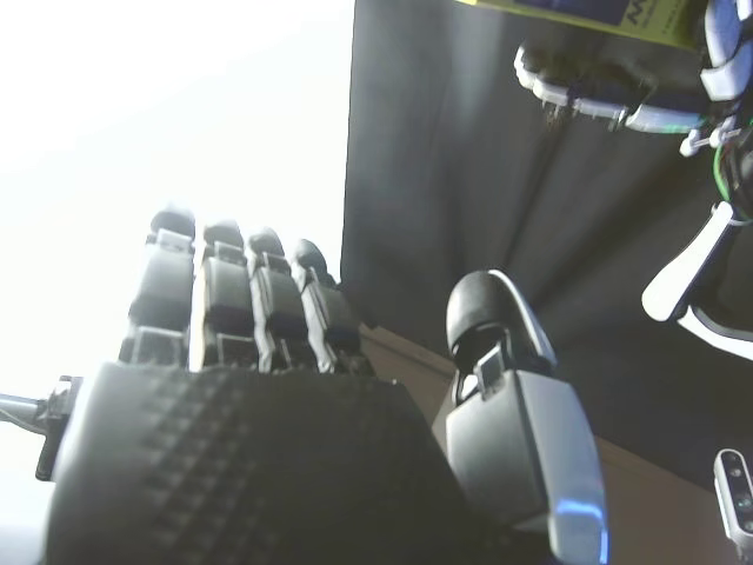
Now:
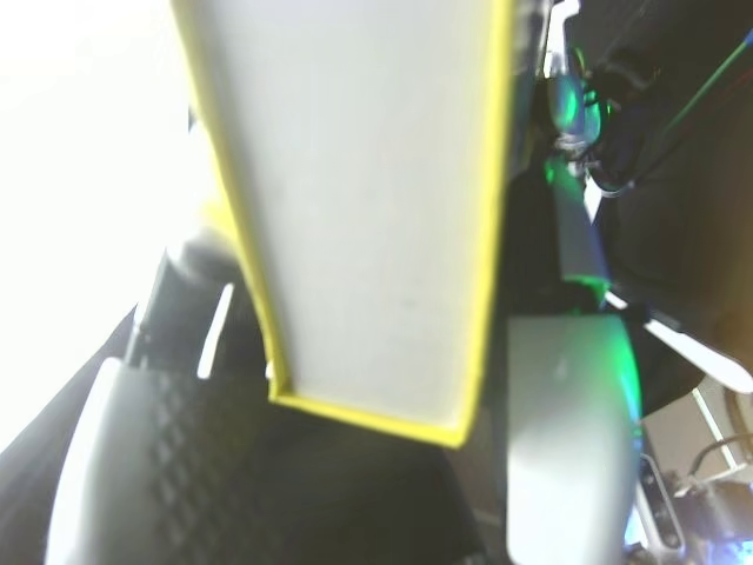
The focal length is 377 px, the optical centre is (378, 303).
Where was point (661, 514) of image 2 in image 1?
[745, 504]
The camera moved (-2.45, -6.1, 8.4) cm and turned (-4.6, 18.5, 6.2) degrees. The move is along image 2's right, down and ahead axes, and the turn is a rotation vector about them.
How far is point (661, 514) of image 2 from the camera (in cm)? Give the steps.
In image 1: (745, 504)
Lens distortion: too large to triangulate
Depth ≈ 28.0 cm
